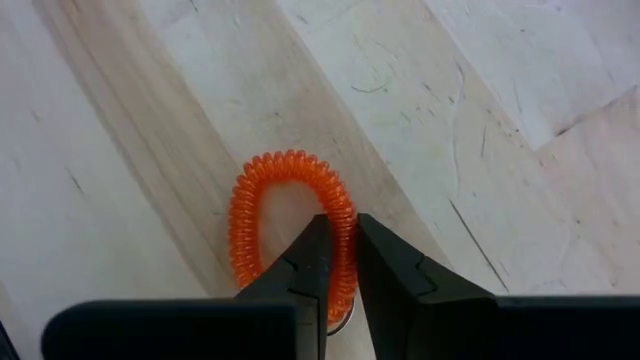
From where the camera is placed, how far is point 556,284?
10.4cm

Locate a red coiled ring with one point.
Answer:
(290,225)

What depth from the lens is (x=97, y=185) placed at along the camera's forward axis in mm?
109

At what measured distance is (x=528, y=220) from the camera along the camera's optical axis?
0.106 metres

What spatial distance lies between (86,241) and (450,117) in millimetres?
128

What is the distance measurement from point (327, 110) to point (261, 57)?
0.029 m

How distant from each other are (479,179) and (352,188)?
0.042 m

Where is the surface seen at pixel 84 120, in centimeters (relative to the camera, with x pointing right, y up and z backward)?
(-8.0, 2.0, -11.1)

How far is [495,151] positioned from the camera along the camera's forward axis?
0.355 ft

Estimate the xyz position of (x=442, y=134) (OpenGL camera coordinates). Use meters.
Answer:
(0.042, 0.015, -0.109)

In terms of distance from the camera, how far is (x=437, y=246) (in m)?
0.106

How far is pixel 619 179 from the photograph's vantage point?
0.349 ft

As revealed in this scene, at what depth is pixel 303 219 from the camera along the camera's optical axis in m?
0.107

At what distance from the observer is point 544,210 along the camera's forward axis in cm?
10.6

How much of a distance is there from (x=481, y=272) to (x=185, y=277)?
0.315 feet
